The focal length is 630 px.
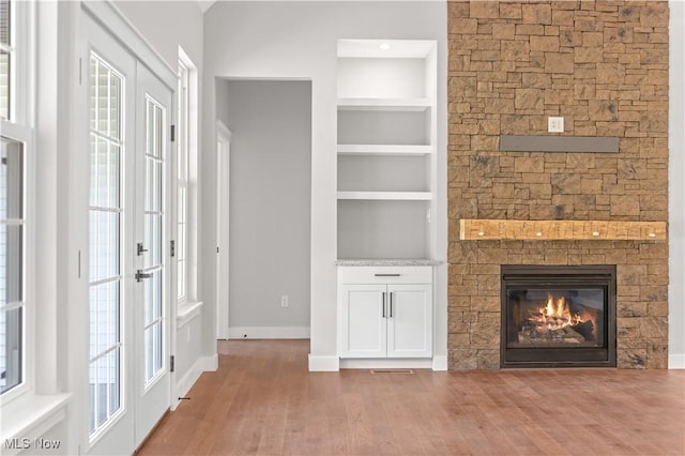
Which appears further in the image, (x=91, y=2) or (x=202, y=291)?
(x=202, y=291)

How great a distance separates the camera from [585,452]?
3311 mm

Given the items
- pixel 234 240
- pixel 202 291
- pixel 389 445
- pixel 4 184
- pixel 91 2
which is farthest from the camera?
pixel 234 240

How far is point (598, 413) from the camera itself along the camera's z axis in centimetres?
402

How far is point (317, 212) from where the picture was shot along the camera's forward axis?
209 inches

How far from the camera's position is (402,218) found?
5.74 meters

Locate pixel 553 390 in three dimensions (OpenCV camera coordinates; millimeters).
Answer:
(1543, 1184, 4609)

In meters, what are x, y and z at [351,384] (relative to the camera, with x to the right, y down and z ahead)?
(0.07, 1.19, 4.78)

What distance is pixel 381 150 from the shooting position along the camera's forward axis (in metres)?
5.41

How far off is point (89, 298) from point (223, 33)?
3.28m

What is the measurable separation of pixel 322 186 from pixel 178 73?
1.54 metres

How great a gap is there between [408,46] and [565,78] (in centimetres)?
136

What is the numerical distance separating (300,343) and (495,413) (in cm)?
285

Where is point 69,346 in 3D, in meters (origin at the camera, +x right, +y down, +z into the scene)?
(-1.03, 0.45, 2.38)

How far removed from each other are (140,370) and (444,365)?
271 cm

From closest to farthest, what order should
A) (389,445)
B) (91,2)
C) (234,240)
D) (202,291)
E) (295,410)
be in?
(91,2) < (389,445) < (295,410) < (202,291) < (234,240)

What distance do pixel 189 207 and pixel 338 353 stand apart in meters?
1.71

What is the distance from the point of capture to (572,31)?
5.35 metres

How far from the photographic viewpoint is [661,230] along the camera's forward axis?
5.32m

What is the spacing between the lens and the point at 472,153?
5.32 m

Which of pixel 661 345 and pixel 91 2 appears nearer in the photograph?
pixel 91 2

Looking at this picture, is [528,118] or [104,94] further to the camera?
[528,118]

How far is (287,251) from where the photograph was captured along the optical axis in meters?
6.77
